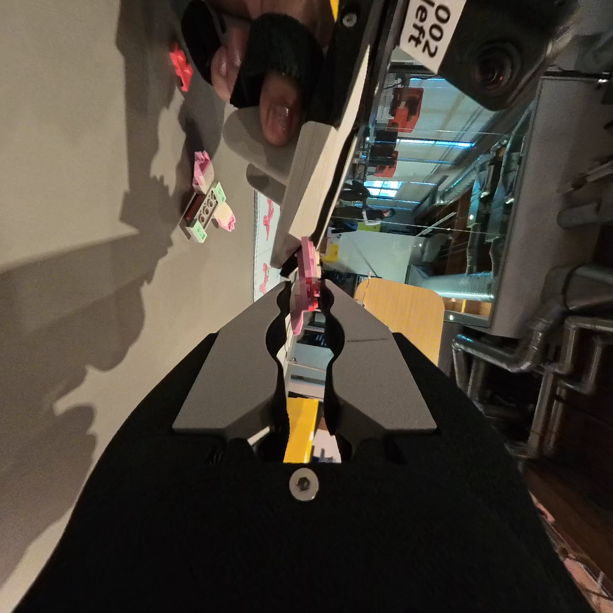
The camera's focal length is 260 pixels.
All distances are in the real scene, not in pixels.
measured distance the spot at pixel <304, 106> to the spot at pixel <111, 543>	15 centimeters.
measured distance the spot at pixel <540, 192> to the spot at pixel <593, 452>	259 centimeters.
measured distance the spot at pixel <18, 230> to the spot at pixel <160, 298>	8 centimeters.
